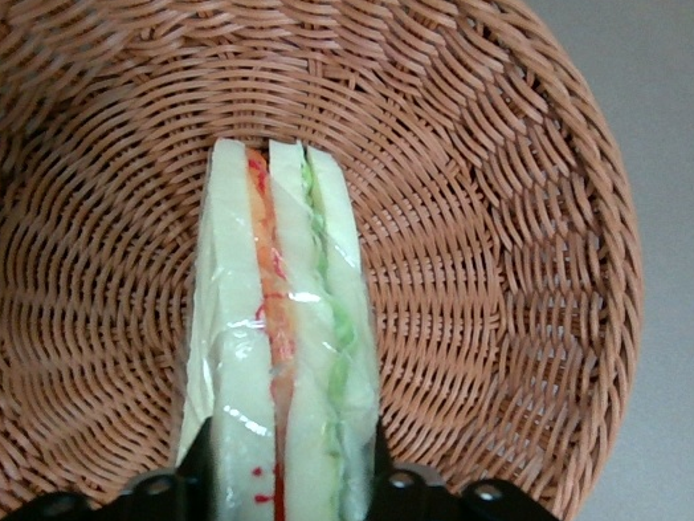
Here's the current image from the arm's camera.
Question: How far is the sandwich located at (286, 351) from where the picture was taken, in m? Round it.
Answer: 0.13 m

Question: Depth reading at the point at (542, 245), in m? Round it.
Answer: 0.21 m

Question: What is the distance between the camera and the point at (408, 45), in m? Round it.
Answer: 0.20 m

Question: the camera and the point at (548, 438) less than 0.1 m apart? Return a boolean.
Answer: false

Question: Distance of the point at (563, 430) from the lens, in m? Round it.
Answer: 0.20 m

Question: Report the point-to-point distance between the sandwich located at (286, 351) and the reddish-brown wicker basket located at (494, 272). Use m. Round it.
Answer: 0.12 m

